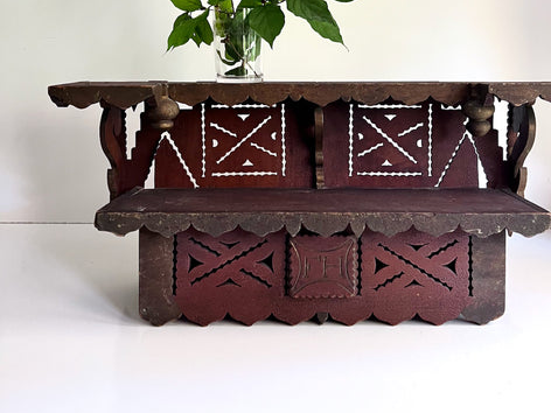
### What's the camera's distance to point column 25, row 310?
approximately 1.30 m

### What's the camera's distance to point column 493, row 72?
approximately 1.76 m

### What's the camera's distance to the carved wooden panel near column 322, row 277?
approximately 1.27 m

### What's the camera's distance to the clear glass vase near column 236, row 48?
approximately 1.37 m

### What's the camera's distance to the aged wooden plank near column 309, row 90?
approximately 1.29 m

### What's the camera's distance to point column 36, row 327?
approximately 1.24 m

